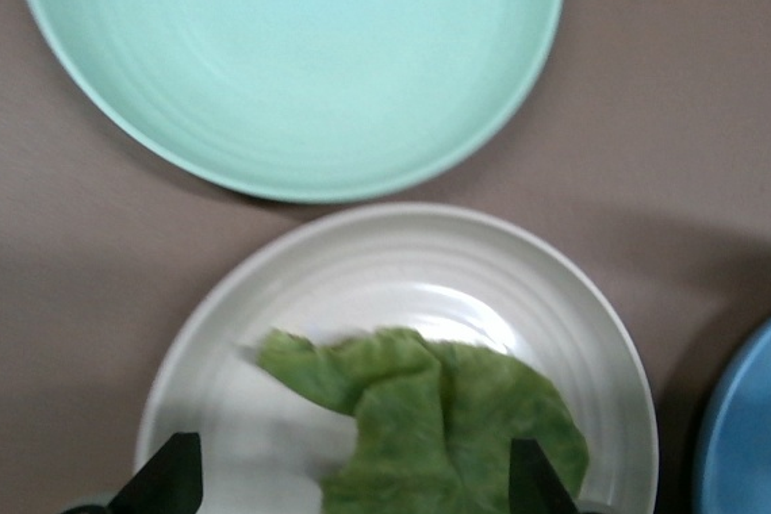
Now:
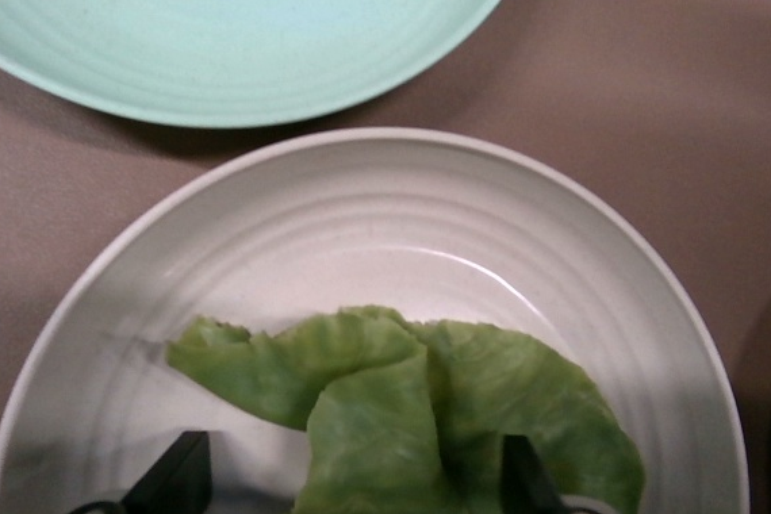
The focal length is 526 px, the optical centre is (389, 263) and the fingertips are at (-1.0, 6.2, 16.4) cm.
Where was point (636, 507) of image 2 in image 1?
[581, 482]
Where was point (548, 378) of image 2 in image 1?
[524, 387]
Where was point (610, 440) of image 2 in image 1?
[566, 433]
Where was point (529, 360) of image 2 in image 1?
[512, 374]
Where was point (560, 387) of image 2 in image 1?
[533, 393]
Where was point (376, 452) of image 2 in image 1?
[401, 434]
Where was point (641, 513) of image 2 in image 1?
[584, 485]
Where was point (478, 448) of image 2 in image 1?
[470, 433]
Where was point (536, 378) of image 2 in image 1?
[516, 386]
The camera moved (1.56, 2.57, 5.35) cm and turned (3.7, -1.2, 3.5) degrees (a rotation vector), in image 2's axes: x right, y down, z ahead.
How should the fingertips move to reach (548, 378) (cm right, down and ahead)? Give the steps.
In image 1: (524, 387)
Lens distortion: small
Corrected for the turn = (524, 387) rotated by (-3.7, 1.2, -3.5) degrees = (547, 415)
Parallax in y = 415 - 378 = 37 px
Pixels from centre = 415 - 263 = 152 px
Depth = (focal length * move down - pixels from centre * move ahead) / parallax = (526 * 2.57 - 152 * 5.35) / 37 = (1351.82 - 813.2) / 37 = 538.62 / 37 = 14.6 cm
Right of the camera = (x - centre x) * depth / focal length = (548 - 389) * 14.6 / 526 = 4.4 cm
Down from the camera = (y - centre y) * depth / focal length = (378 - 263) * 14.6 / 526 = 3.2 cm
From the fingertips = (right, down, depth) - fingertips = (4.4, 3.2, 14.6) - (-1.0, 6.2, 16.4) = (5.4, -3.0, -1.8) cm
Is that point where the fingertips would close? no
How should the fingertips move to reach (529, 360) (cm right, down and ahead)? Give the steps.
In image 1: (512, 374)
Lens distortion: small
Corrected for the turn = (512, 374) rotated by (-3.7, 1.2, -3.5) degrees = (533, 402)
Parallax in y = 402 - 360 = 42 px
Pixels from centre = 402 - 263 = 139 px
Depth = (focal length * move down - pixels from centre * move ahead) / parallax = (526 * 2.57 - 139 * 5.35) / 42 = (1351.82 - 743.65) / 42 = 608.17 / 42 = 14.5 cm
Right of the camera = (x - centre x) * depth / focal length = (529 - 389) * 14.5 / 526 = 3.9 cm
Down from the camera = (y - centre y) * depth / focal length = (360 - 263) * 14.5 / 526 = 2.7 cm
From the fingertips = (right, down, depth) - fingertips = (3.9, 2.7, 14.5) - (-1.0, 6.2, 16.4) = (4.9, -3.5, -1.9) cm
Is that point where the fingertips would close? no
